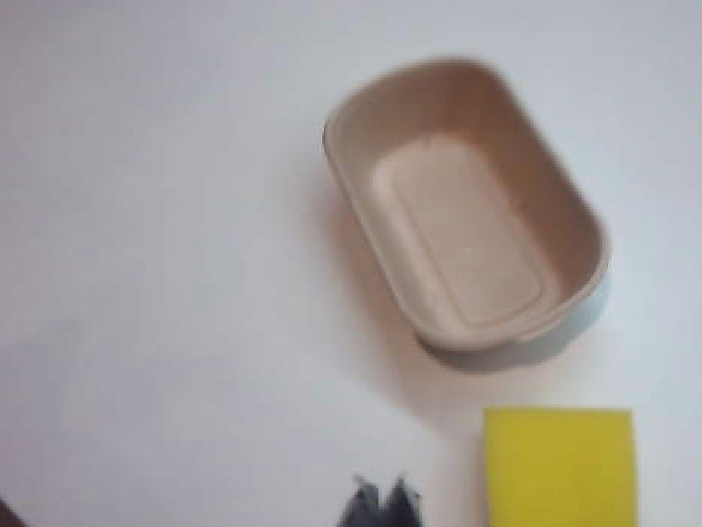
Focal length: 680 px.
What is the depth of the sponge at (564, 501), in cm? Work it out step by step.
Actual span ≈ 6.3 cm
Endpoints: (486, 504), (636, 499)
Apparent span = √((636 − 486)² + (504 − 499)²) = 150 px
Depth = focal length × actual span / apparent span = 680 × 6.3 / 150 = 28.6 cm
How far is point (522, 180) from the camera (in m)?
0.396
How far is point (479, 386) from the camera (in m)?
0.356
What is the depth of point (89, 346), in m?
0.401
